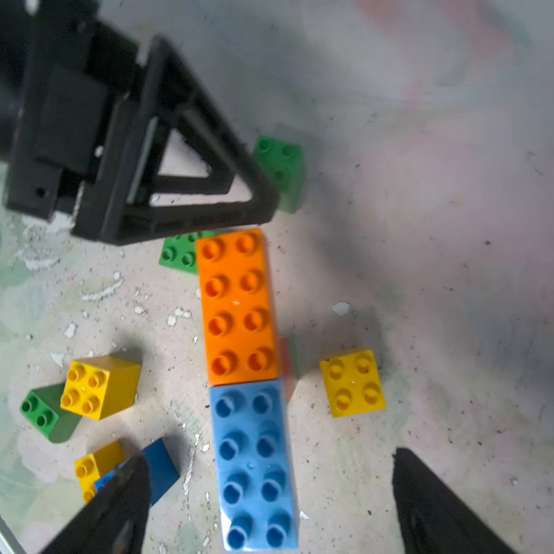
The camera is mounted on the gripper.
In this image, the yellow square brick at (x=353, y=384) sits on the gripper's right.
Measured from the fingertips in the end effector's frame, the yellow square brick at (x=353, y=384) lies 52 mm right, 43 mm down and 79 mm forward.
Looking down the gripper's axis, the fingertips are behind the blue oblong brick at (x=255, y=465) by 23 mm.
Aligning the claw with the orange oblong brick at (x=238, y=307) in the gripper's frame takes 12 mm left and 18 mm up.
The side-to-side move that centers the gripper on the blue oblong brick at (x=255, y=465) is 4 mm left.
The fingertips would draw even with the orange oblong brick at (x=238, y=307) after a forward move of 58 mm.
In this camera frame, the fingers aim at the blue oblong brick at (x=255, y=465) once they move down.
